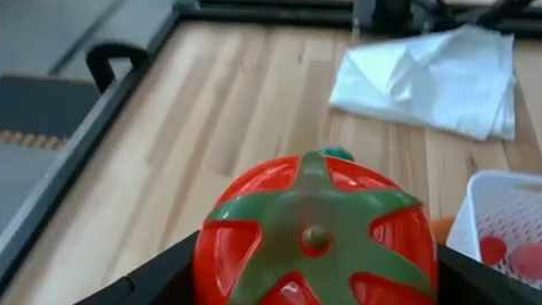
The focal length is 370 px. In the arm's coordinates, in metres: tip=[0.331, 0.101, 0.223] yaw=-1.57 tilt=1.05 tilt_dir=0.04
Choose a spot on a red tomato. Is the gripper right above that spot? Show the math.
Red tomato: pixel (315, 275)
Going straight down, the gripper lands at: (311, 249)
Offset right in the image ~ -0.001 m
Offset up in the image ~ -0.023 m
Image right, in the arm's axes = (cos(yaw), sin(yaw)) = (cos(-1.57), sin(-1.57)) = (0.001, -1.000)
Image up, in the arm's axes = (-sin(yaw), cos(yaw)) = (1.000, 0.001)
Move = offset right * image right + offset up * image up = -0.001 * (0.001, -1.000) + (-0.023) * (1.000, 0.001) = (-0.023, 0.001) m
Goal = tip + move = (0.331, 0.101) + (-0.023, 0.001) = (0.308, 0.102) m
Distance to move = sqrt((-0.023)**2 + 0.001**2) = 0.023 m
Lined up (within 0.02 m)? 0.023 >= 0.02, so no
